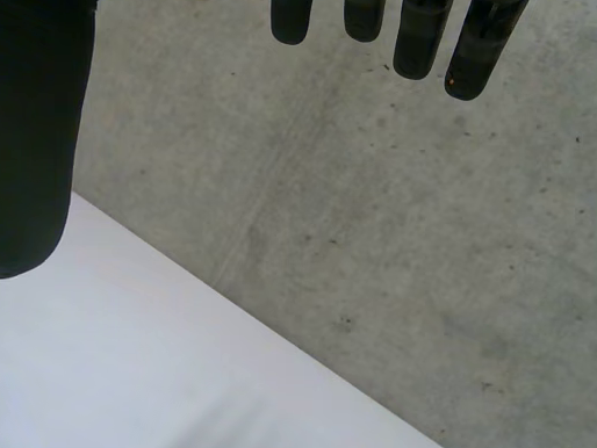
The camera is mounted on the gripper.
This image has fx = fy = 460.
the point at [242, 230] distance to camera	72.7 centimetres
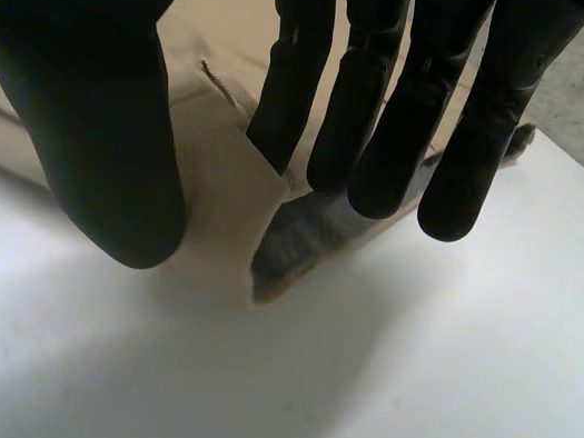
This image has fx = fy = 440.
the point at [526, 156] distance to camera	49.1 centimetres
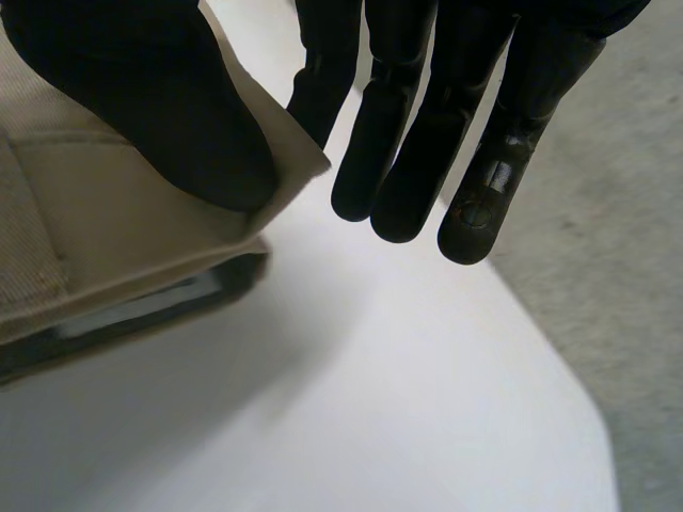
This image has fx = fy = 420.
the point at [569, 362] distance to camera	55.6 centimetres
